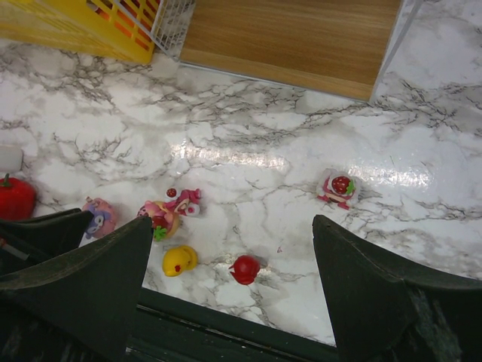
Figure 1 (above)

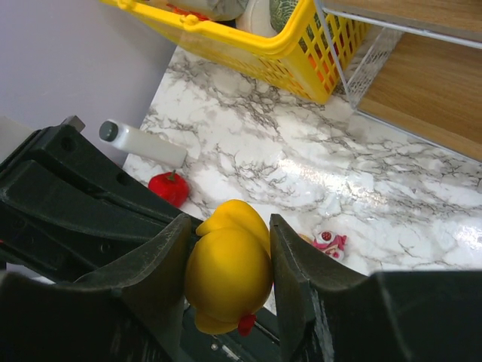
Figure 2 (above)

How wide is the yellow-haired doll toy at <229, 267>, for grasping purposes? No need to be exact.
36 mm
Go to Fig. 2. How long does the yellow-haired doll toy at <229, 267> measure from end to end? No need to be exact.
62 mm
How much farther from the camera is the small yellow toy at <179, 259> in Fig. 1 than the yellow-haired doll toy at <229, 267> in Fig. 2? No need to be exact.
290 mm
